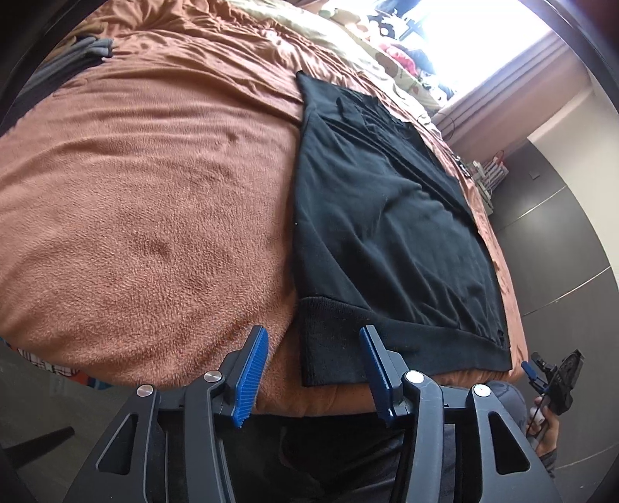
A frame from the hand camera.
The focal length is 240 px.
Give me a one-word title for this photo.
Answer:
Laundry
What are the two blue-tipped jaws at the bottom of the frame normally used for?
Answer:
They're used to grip and pick up objects.
From the camera's viewpoint, is the rust-brown blanket at [154, 213] closer in than the black garment at [387, 231]? (Y/N)
Answer:
Y.
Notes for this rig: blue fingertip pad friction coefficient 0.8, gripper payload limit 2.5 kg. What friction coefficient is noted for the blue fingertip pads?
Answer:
0.8
Is the camera more than 20 cm away from the surface at [430, 284]? (Y/N)
Answer:
Y.
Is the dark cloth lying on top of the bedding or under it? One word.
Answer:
On
